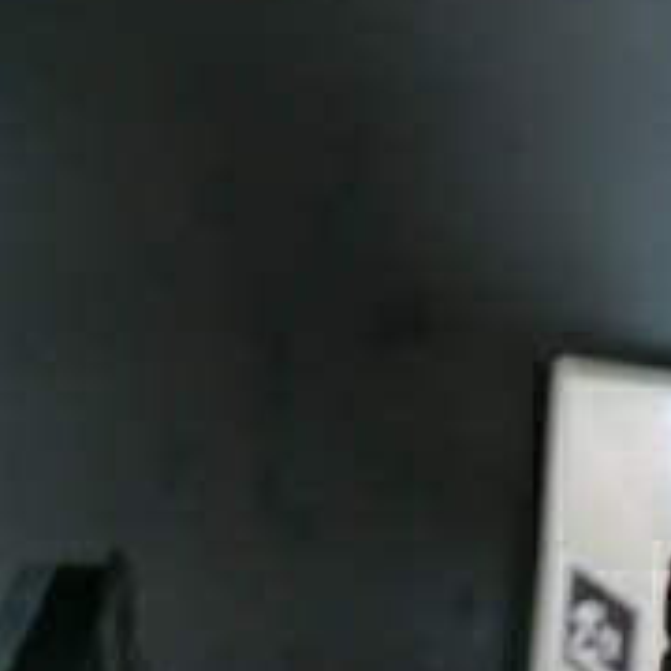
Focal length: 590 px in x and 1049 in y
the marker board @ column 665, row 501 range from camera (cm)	16.5
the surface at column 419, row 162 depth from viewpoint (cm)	17.2
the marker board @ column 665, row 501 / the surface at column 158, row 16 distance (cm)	16.4
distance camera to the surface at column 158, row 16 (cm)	17.0
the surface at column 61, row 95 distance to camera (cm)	17.6
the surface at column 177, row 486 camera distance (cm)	19.6
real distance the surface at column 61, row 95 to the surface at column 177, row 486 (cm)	7.6
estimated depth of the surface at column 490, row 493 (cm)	18.9
